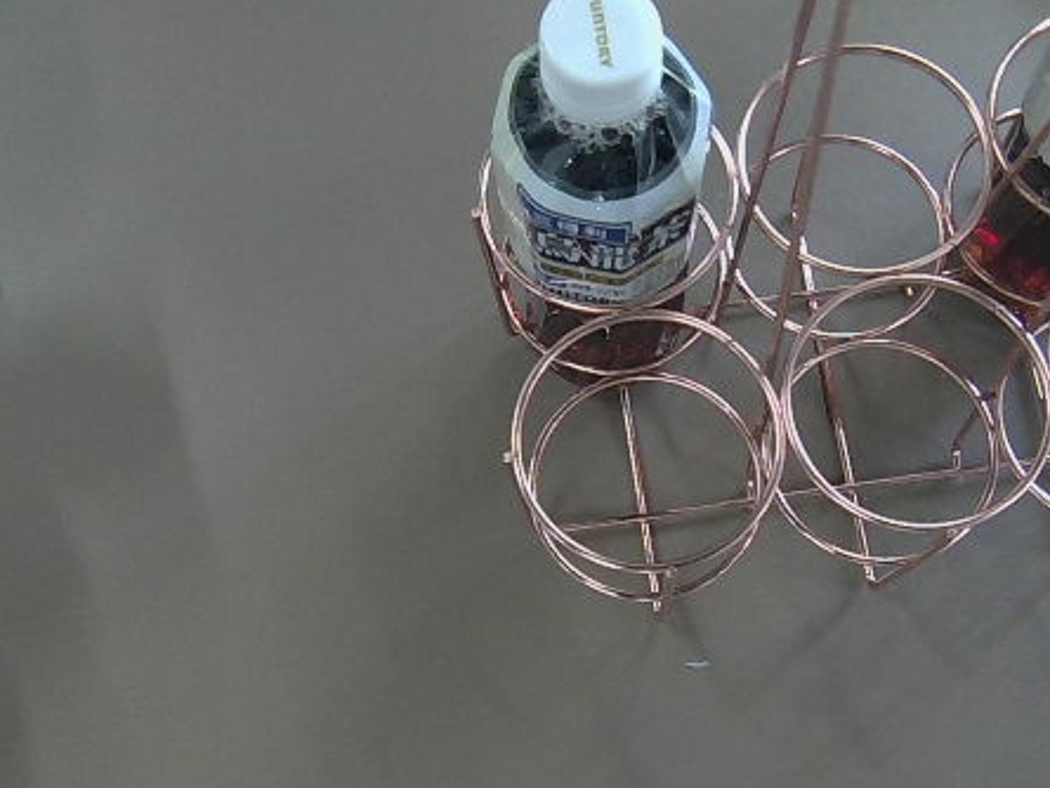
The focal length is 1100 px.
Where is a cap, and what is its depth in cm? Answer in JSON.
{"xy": [602, 27], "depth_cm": 26.1}
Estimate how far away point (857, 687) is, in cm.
44.0
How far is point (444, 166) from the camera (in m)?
0.492
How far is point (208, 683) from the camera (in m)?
0.442
